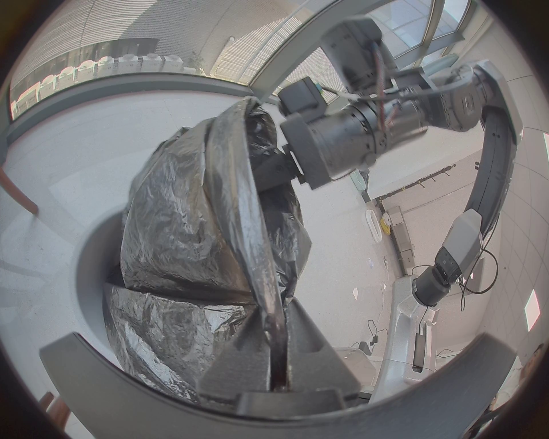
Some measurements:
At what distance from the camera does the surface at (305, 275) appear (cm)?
~65.0 cm
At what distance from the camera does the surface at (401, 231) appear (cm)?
~261.1 cm
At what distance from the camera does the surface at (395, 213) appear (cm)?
~258.7 cm
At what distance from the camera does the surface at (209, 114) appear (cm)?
~58.3 cm
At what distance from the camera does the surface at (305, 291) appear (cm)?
~61.8 cm
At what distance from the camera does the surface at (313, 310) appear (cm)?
~60.7 cm
